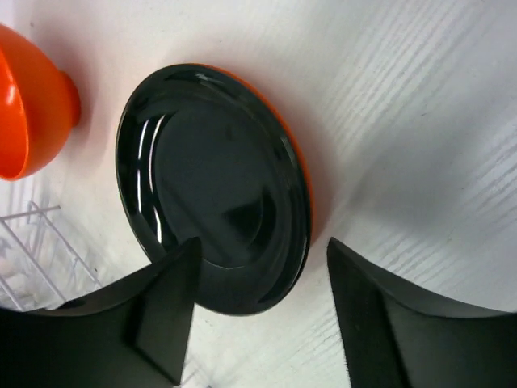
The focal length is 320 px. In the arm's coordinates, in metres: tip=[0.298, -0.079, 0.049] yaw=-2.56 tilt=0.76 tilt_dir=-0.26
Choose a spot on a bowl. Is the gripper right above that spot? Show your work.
Bowl: at (40, 109)
Spot straight below the gripper: (284, 221)
Error right in the picture ≈ -0.166 m
Error up in the picture ≈ 0.053 m
Picture right, in the arm's axes = (cos(yaw), sin(yaw)) = (cos(-2.56), sin(-2.56)) = (-0.836, -0.549)
Picture up, in the arm's axes = (-sin(yaw), cos(yaw)) = (0.549, -0.836)
Move = error right × picture right + error up × picture up = -0.166 × (-0.836, -0.549) + 0.053 × (0.549, -0.836) = (0.168, 0.047) m
Goal = tip + move = (0.298, -0.079) + (0.168, 0.047) = (0.466, -0.032) m
Length of the move = √(0.168² + 0.047²) = 0.174 m
Lined up (within 0.02 m)? 0.174 ≥ 0.02, so no
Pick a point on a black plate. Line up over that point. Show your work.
Black plate: at (208, 169)
Spot straight below the gripper: (284, 221)
Error right in the picture ≈ -0.059 m
Error up in the picture ≈ 0.018 m
Picture right, in the arm's axes = (cos(yaw), sin(yaw)) = (cos(-2.56), sin(-2.56)) = (-0.836, -0.549)
Picture up, in the arm's axes = (-sin(yaw), cos(yaw)) = (0.549, -0.836)
Move = error right × picture right + error up × picture up = -0.059 × (-0.836, -0.549) + 0.018 × (0.549, -0.836) = (0.059, 0.017) m
Goal = tip + move = (0.298, -0.079) + (0.059, 0.017) = (0.357, -0.062) m
Length of the move = √(0.059² + 0.017²) = 0.061 m
Lined up before moving (within 0.02 m)? 0.061 ≥ 0.02, so no
